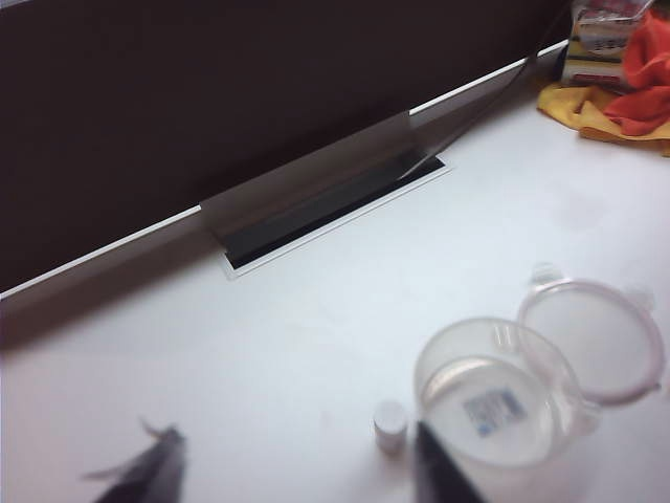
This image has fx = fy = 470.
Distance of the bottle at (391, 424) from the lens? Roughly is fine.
About 45 cm.

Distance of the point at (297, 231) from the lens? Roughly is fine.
About 70 cm.

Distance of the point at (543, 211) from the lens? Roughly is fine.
About 69 cm.

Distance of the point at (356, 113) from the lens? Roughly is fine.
About 75 cm.

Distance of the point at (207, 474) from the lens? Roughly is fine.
About 50 cm.

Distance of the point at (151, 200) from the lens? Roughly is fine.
About 65 cm.

